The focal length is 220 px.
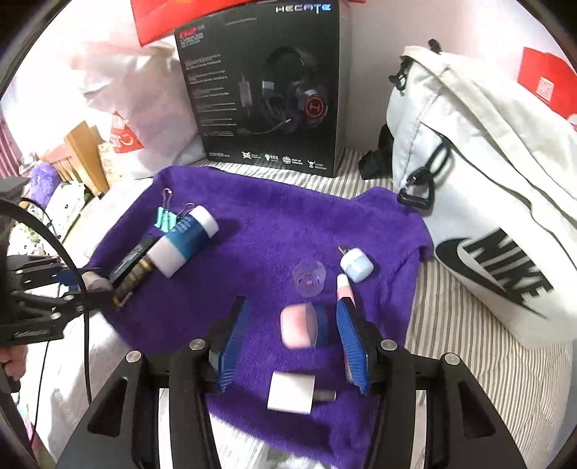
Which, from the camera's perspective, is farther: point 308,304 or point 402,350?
point 308,304

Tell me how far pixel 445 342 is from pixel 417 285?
6.6 cm

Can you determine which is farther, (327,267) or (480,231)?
(327,267)

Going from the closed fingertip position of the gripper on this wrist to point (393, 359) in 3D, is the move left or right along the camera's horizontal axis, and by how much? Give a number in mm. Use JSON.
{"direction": "right", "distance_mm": 35}

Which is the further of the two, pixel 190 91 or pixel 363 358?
pixel 190 91

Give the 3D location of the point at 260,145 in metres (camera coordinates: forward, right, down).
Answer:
(0.282, -0.045, -0.138)

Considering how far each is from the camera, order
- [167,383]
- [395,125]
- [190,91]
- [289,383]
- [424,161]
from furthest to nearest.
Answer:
[190,91] → [395,125] → [424,161] → [289,383] → [167,383]

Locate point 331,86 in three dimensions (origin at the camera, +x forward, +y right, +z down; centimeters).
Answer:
(18.7, 4.0, -16.6)

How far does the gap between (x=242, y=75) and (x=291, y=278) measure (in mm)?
237

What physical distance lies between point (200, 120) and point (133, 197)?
0.180 metres

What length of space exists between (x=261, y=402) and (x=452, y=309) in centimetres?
19.2

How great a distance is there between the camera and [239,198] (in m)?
0.251

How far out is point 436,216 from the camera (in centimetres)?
16.2

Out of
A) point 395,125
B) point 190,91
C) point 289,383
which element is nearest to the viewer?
point 289,383

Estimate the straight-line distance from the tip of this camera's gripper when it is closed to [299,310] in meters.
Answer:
0.037

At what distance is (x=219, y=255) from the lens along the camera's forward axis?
0.220 metres

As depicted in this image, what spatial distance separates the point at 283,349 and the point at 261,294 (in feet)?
0.173

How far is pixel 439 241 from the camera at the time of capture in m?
0.172

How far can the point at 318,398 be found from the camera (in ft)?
0.401

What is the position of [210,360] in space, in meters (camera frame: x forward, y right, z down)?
(0.069, -0.030, 0.042)

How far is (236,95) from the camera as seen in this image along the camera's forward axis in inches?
8.88

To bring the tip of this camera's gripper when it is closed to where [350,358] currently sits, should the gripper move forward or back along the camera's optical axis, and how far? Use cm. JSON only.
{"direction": "back", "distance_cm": 4.4}

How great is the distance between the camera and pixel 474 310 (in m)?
0.166

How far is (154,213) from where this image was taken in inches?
10.12

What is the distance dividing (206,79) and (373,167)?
25.7 centimetres

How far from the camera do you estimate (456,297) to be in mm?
178

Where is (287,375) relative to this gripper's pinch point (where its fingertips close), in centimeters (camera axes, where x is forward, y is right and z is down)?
(0.1, -0.5, 5.0)
